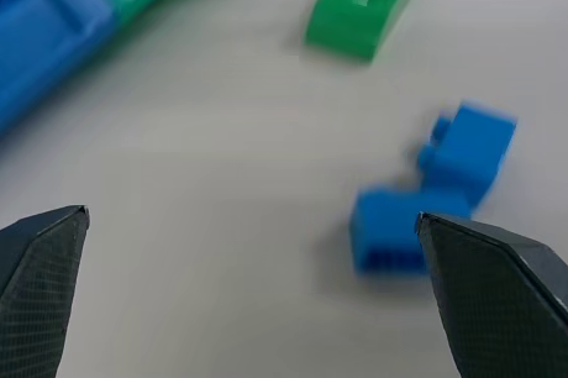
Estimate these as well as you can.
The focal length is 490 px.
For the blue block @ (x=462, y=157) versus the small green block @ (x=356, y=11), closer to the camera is the blue block.
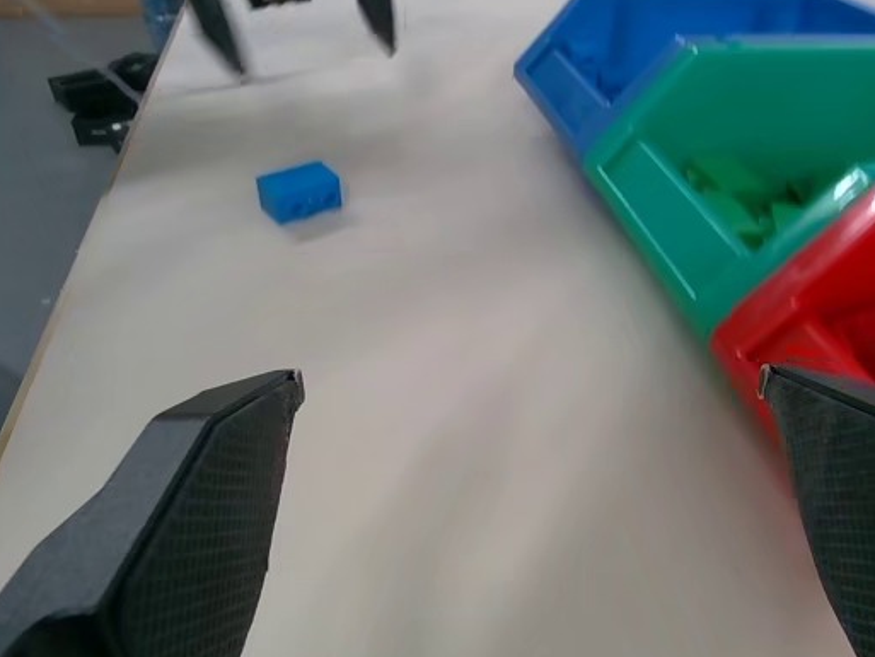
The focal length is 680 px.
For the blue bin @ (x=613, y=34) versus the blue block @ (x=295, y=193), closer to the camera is the blue block.
